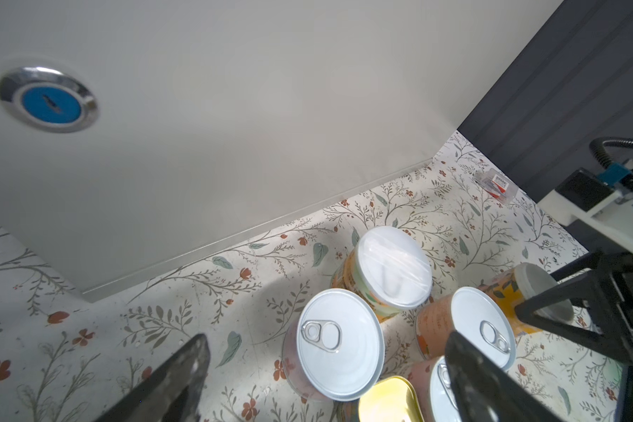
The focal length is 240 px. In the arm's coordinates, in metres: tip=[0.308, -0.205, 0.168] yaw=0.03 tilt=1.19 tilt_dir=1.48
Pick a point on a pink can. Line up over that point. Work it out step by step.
Pink can: at (338, 343)
Spot straight below the gripper: (271, 391)
Error right in the picture ≈ 0.042 m
Error up in the picture ≈ 0.025 m
Picture right, in the arm's axes = (cos(yaw), sin(yaw)) = (cos(0.03), sin(0.03)) = (1.000, 0.030)
Picture up, in the arm's axes = (-sin(yaw), cos(yaw)) = (-0.030, 1.000)
Move = error right × picture right + error up × picture up = 0.042 × (1.000, 0.030) + 0.025 × (-0.030, 1.000) = (0.041, 0.026) m
Goal = tip + move = (0.308, -0.205) + (0.041, 0.026) = (0.349, -0.179) m
Length of the move = √(0.041² + 0.026²) = 0.049 m
Lined up already (within 0.02 m)? 0.049 ≥ 0.02, so no
